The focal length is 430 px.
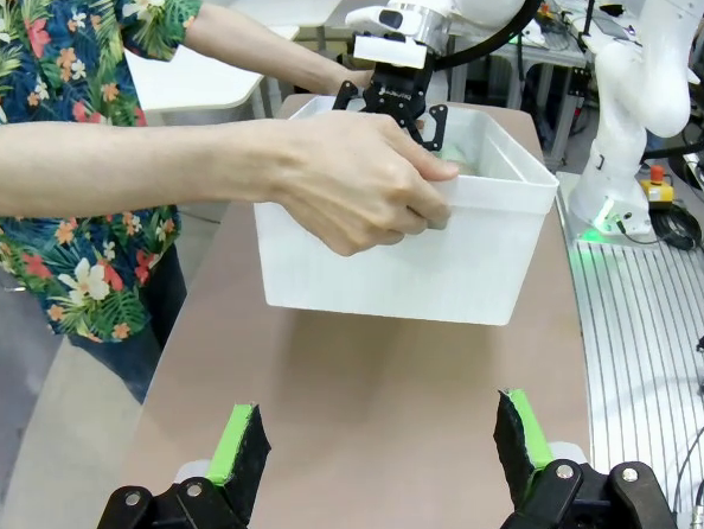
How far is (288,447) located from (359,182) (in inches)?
14.33

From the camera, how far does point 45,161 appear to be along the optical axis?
262mm

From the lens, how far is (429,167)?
30.9cm

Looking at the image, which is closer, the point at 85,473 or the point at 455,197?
the point at 455,197

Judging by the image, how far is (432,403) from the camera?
0.521m

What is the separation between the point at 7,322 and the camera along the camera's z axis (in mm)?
1757

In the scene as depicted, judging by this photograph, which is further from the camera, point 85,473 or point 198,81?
point 85,473

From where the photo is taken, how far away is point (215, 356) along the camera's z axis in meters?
0.577

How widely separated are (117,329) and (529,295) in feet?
2.125

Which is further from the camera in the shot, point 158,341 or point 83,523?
point 83,523

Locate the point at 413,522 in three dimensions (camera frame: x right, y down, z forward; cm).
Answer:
(7.0, 29.3, 42.6)

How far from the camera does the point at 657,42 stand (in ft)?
1.749

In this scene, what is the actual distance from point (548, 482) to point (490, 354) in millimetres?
507

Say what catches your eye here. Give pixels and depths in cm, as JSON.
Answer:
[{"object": "ribbed metal floor", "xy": [650, 343], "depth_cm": 69.7}, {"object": "red stop button", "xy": [657, 174], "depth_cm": 87.6}]

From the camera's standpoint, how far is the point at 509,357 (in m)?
0.555

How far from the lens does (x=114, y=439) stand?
1.374m

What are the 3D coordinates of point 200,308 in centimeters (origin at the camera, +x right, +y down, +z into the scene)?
(-23.3, 6.7, 63.2)

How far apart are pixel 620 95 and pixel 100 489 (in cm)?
193.1
